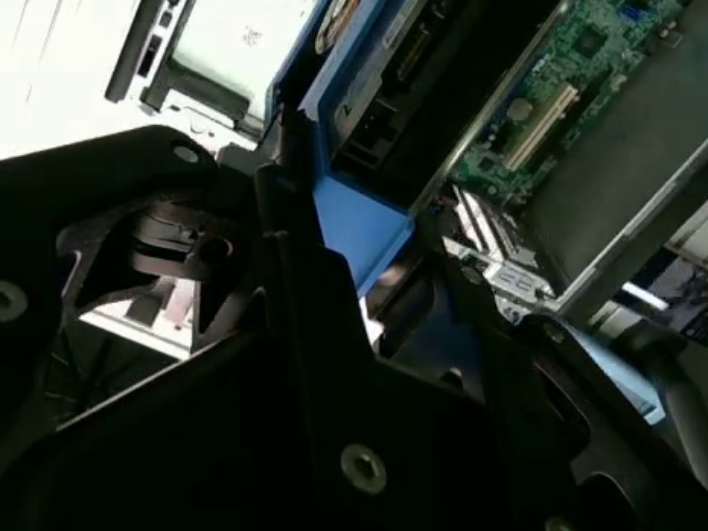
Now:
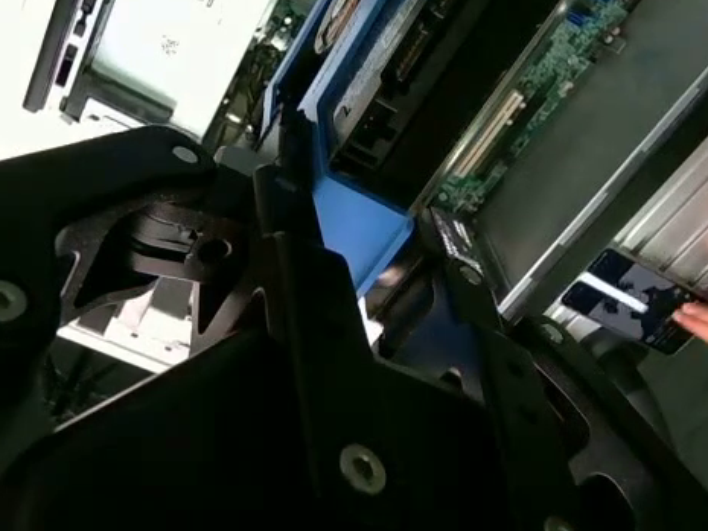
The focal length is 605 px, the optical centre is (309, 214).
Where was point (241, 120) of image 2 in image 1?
hidden
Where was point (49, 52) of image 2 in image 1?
[134, 43]
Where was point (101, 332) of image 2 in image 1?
[148, 324]
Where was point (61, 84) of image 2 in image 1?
[143, 75]
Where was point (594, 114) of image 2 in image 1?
[651, 108]
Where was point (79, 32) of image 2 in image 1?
[165, 23]
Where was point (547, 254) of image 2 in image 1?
[611, 246]
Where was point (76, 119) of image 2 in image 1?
[157, 109]
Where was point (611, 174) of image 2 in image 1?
[678, 165]
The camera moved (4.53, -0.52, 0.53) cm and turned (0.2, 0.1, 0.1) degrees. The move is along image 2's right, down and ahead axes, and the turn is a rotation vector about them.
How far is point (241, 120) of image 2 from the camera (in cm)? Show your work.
Same point in image 1: hidden, so can't triangulate
Estimated depth ~ 48.6 cm
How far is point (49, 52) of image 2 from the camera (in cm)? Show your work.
Same point in image 1: (134, 43)
Lens distortion: small
With the camera's turn undone = (134, 43) rotated by (-0.2, -0.1, -0.1) degrees = (133, 45)
Disparity in x = 133 - 49 = 84 px
Pixels from centre = 133 - 309 = -176 px
Depth = (focal length * move right - pixels from centre * move ahead) / disparity = (605 * 4.53 - (-176) * 0.53) / 84 = (2740.65 - (-93.28)) / 84 = 2833.93 / 84 = 33.7 cm
